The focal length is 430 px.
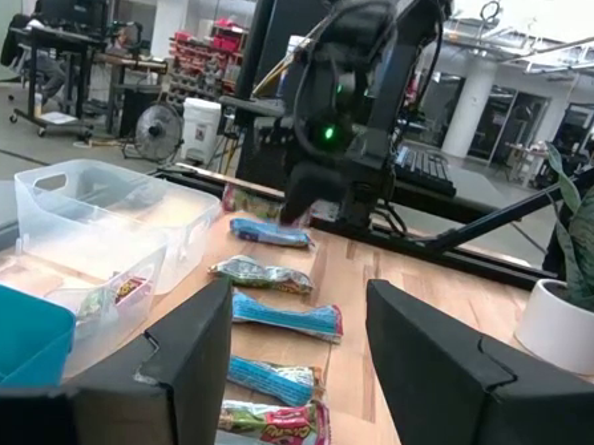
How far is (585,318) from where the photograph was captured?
1.851ft

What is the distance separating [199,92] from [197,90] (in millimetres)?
28

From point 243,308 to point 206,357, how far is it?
1.303 ft

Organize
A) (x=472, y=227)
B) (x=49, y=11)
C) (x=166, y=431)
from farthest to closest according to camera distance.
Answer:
(x=49, y=11), (x=472, y=227), (x=166, y=431)

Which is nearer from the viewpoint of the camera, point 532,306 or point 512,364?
point 512,364

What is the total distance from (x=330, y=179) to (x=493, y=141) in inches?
176.79

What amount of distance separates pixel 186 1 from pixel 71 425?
4.898m

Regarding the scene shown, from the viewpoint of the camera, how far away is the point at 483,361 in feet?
0.218

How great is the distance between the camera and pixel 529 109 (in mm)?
4415

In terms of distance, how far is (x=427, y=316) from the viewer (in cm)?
8.4

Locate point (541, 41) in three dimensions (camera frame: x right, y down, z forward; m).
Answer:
(2.306, -1.714, 4.253)

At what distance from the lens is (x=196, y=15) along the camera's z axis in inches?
168.11

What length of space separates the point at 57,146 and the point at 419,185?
3722 mm

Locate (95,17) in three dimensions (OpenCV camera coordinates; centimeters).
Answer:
(-185.1, -187.8, 377.2)

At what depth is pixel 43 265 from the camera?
17.90 inches

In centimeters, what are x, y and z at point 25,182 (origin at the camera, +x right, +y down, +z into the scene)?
(-30.3, -4.5, 45.4)

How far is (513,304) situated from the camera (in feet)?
2.386

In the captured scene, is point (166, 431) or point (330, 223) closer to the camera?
point (166, 431)

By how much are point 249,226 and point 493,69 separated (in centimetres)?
444.6

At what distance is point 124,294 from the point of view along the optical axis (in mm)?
354

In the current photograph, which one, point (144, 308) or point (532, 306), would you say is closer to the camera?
point (144, 308)

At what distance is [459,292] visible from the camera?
716 millimetres

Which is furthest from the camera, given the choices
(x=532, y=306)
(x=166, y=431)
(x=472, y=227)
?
(x=472, y=227)
